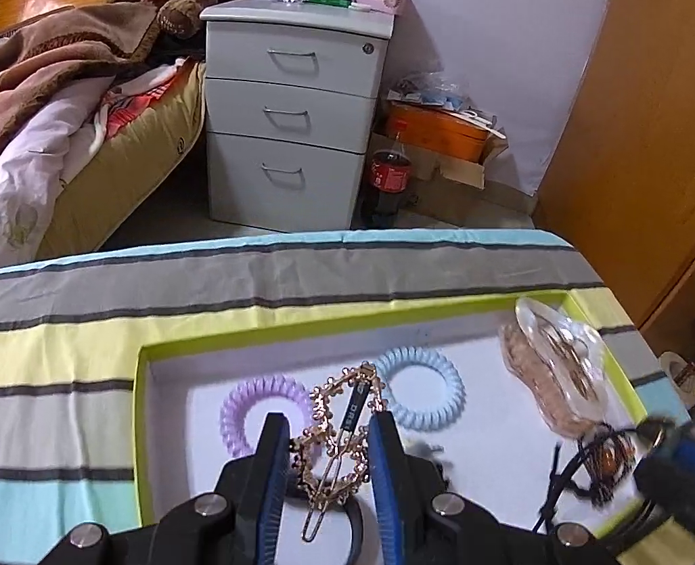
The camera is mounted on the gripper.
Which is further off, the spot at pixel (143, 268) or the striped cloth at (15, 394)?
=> The spot at pixel (143, 268).
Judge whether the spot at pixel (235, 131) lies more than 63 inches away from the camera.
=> No.
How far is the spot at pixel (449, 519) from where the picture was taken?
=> About 2.8 inches.
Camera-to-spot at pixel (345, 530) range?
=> About 6.5 inches.
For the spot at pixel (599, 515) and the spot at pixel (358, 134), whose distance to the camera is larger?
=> The spot at pixel (358, 134).
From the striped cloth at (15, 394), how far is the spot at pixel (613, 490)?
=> About 14.0 inches.
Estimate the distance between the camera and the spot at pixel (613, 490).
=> About 7.4 inches.
